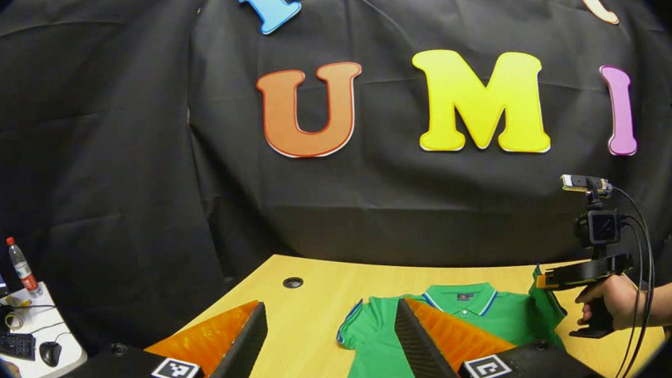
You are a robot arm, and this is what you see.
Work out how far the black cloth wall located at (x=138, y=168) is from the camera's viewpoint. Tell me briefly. 0.619 metres or so.
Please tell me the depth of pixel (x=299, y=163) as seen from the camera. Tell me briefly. 0.728 metres or so.
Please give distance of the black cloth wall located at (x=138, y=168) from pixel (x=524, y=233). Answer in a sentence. I'd say 1.098 metres.
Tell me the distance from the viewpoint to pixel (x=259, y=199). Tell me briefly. About 0.776 metres from the camera.
